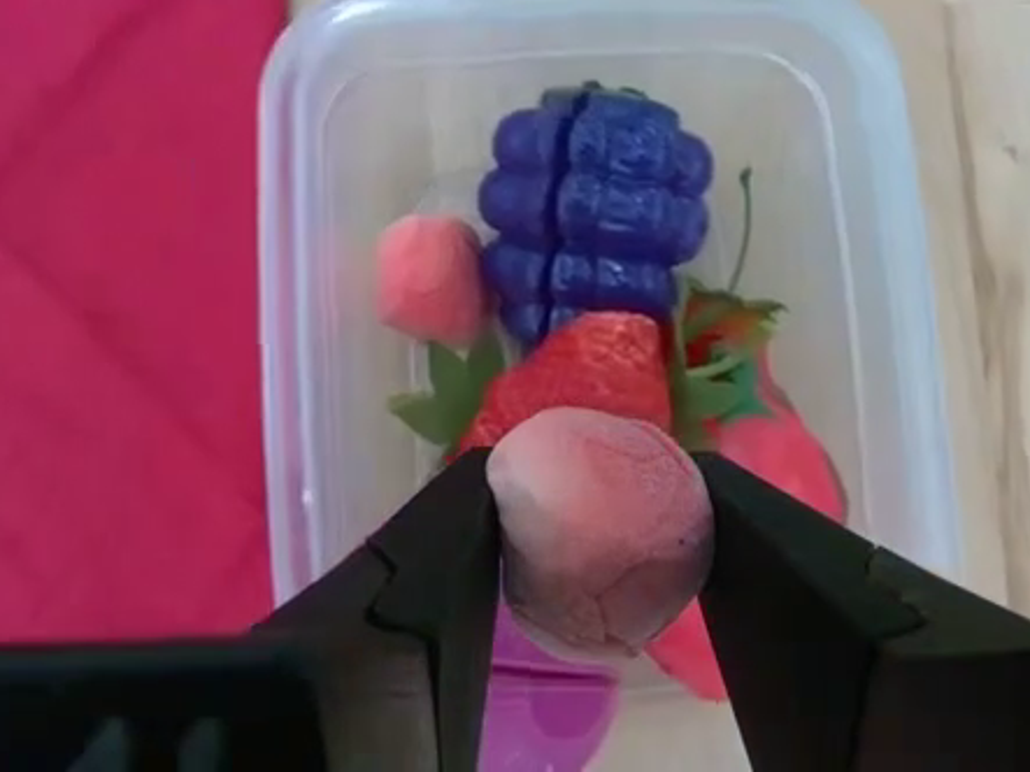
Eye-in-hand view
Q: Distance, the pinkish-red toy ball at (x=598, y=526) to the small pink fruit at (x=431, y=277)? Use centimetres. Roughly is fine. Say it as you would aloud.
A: nine centimetres
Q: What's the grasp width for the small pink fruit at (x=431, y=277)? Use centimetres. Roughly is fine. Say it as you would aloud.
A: two centimetres
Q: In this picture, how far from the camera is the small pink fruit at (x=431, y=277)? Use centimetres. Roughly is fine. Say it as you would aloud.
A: sixteen centimetres
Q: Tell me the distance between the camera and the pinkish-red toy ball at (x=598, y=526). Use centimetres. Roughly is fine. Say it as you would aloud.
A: nine centimetres
